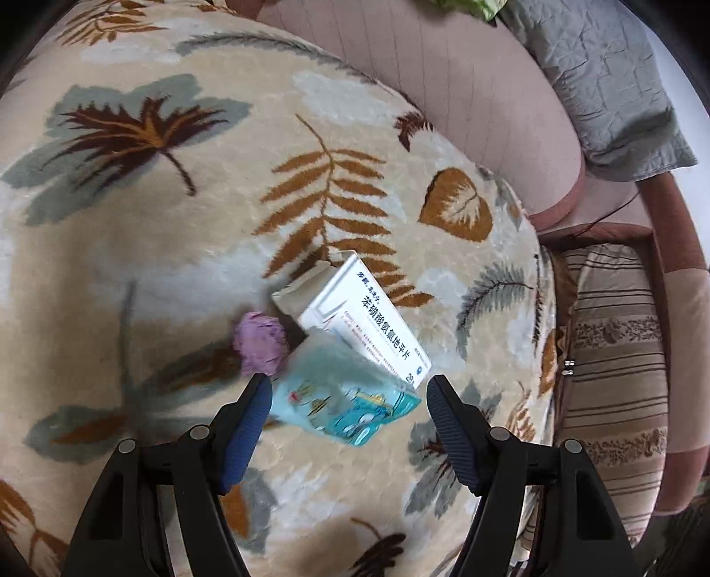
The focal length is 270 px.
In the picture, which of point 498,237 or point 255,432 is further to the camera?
point 498,237

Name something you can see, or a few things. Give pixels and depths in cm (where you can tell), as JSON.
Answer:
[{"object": "purple crumpled wad", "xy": [260, 349], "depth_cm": 12.2}, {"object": "pink cushion", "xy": [466, 98], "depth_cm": 27.4}, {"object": "leaf-patterned blanket", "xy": [178, 249], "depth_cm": 11.6}, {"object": "grey quilted cloth", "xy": [613, 71]}, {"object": "white medicine box", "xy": [368, 324], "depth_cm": 15.6}, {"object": "teal tissue packet", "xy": [346, 404], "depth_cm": 12.5}]

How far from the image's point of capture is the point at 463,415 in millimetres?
84

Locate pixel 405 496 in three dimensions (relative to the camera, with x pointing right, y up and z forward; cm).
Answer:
(4.6, -16.0, 18.5)

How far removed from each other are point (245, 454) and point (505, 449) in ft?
0.277

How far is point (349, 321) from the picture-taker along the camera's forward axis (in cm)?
14.7

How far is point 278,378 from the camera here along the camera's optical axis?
12.4 centimetres

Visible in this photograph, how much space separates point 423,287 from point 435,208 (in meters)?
0.092

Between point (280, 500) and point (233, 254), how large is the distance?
14.7 centimetres

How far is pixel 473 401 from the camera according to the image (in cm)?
25.5

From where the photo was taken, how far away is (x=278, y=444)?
0.455 ft

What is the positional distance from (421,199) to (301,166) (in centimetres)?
12.7

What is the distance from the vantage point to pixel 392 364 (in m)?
0.171

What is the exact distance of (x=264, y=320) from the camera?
127 millimetres

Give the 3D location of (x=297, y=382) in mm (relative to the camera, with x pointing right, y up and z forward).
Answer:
(-25, -36, 121)

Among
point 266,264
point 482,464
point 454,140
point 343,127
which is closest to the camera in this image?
point 482,464

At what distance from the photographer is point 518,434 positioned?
1.016ft

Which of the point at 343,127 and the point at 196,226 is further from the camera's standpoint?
the point at 343,127
